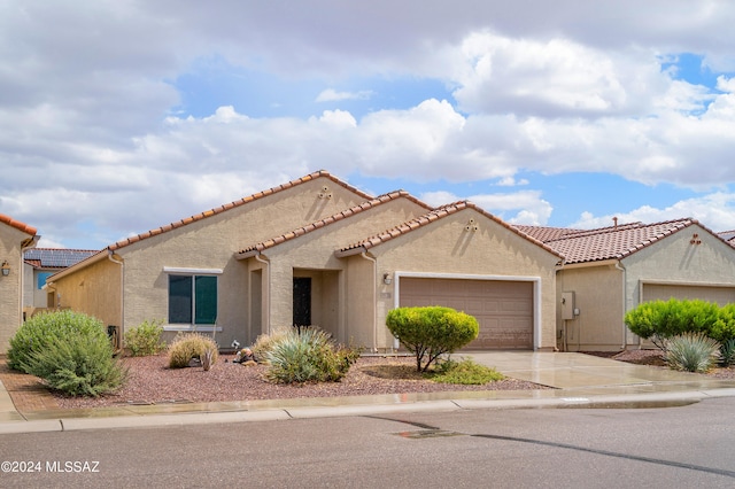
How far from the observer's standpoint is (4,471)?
8195mm

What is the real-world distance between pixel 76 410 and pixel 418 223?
498 inches

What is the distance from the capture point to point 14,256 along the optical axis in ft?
66.7

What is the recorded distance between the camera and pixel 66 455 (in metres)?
8.99

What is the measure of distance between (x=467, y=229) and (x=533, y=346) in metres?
4.07

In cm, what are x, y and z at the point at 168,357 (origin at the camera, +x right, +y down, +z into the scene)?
(-476, 270, 1986)

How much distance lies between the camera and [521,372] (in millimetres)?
19438

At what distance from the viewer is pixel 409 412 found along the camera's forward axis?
1339 centimetres

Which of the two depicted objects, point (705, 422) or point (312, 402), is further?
point (312, 402)

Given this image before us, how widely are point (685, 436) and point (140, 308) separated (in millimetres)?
16508

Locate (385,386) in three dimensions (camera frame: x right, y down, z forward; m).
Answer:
(0.35, 2.83, 16.55)

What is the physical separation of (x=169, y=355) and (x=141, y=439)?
887 cm

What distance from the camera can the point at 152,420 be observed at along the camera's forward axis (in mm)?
11922

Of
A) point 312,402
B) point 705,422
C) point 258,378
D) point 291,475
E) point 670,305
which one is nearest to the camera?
point 291,475

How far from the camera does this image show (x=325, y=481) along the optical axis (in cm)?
775

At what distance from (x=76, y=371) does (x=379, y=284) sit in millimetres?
10048

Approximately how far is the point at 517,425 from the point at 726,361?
12.2 meters

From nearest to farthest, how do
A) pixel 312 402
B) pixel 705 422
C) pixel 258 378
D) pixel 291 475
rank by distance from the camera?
1. pixel 291 475
2. pixel 705 422
3. pixel 312 402
4. pixel 258 378

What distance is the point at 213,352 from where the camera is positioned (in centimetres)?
1867

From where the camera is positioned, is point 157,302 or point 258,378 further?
point 157,302

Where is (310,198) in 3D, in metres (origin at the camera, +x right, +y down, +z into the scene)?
(-1.80, -1.47, 26.23)

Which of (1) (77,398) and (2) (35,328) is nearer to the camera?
(1) (77,398)

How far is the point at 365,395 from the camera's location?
15297 millimetres
